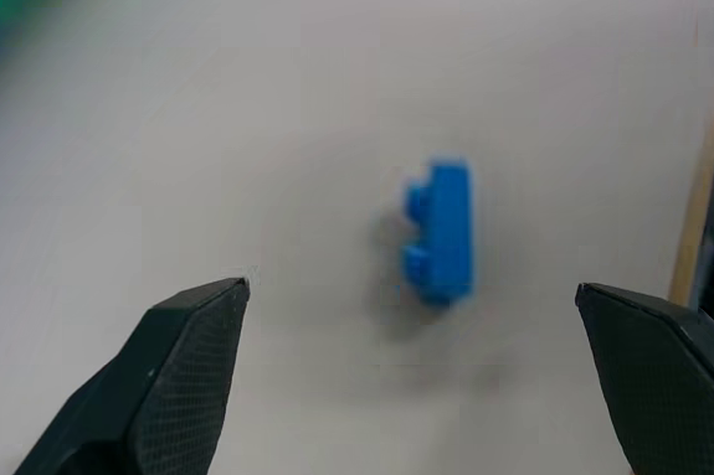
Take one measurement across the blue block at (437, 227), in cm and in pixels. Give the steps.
True size ~ 3.7 cm
Endpoints: (437, 160), (437, 305)
Size in pixels = 305 - 160 = 145 px
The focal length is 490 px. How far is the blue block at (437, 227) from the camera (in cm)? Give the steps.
Depth = focal length * true size / size in pixels = 490 * 3.7 / 145 = 12.5 cm
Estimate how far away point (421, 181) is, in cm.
13.6
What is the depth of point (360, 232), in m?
0.131
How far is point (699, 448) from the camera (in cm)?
6.4
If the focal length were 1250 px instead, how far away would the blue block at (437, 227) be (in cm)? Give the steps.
Depth = focal length * true size / size in pixels = 1250 * 3.7 / 145 = 31.9 cm
